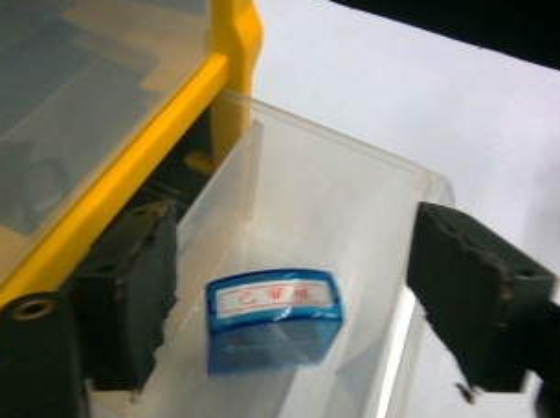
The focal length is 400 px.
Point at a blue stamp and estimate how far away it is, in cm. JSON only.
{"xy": [276, 318], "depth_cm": 13.0}
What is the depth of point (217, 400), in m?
0.190
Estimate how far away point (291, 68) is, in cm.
33.4
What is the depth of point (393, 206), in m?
0.156
